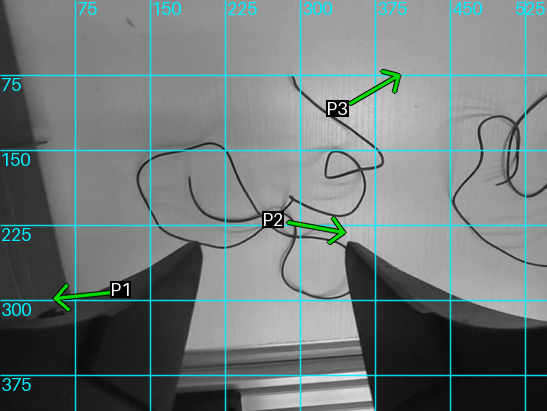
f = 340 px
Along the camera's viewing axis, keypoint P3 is 0.241 m out.
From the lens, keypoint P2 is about 0.280 m away.
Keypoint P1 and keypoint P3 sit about 0.309 m from each other.
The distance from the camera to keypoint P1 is 0.256 m.
